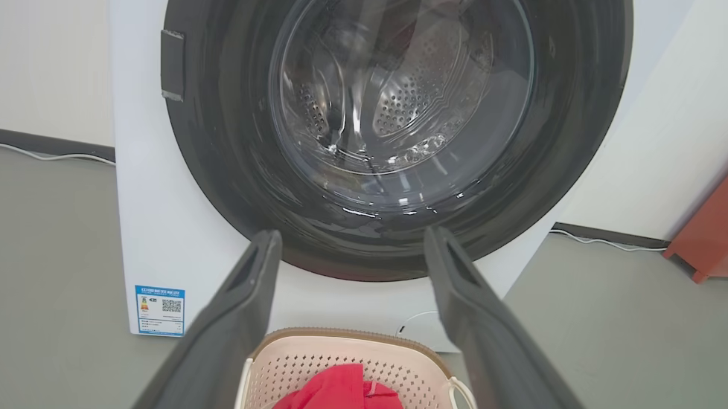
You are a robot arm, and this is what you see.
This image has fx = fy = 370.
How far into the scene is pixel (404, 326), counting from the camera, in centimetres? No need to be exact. Roughly 63 centimetres
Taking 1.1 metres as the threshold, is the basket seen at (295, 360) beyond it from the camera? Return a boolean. False
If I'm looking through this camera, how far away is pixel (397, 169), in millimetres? Roughly 482 millimetres
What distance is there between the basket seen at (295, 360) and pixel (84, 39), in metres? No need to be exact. Roughly 0.88 metres
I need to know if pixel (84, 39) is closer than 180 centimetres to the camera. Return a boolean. True
